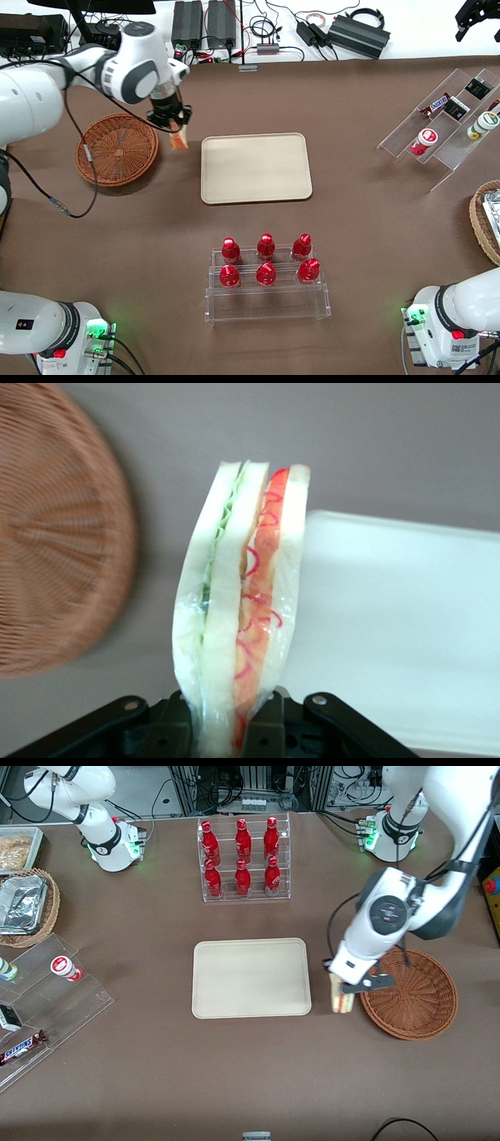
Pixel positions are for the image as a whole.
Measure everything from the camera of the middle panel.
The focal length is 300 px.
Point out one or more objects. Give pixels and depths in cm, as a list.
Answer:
- pale tray (407, 633): 34.0 cm
- wicker basket (54, 539): 30.5 cm
- sandwich (238, 609): 11.8 cm

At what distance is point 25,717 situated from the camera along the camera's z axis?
1.196ft

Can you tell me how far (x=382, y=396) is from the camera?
28.9 cm

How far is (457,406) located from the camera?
0.291 m

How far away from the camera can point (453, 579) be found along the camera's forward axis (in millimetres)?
326

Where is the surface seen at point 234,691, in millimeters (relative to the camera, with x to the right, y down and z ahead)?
(-6, 43, 111)

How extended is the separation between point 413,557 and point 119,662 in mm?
348

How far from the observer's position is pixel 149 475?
0.303m

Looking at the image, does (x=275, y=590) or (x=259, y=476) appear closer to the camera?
(x=275, y=590)

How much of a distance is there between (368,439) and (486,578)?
0.651 ft

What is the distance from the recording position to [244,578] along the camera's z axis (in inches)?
4.86

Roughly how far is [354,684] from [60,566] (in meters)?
0.349

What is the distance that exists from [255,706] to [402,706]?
0.326 metres

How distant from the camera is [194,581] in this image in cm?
12.4

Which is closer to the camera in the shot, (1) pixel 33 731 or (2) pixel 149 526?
(2) pixel 149 526

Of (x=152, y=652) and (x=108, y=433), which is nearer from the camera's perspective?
(x=108, y=433)

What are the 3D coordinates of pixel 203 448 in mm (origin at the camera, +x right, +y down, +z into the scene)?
(-48, -125, 298)

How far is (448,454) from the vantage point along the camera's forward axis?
11.81 inches
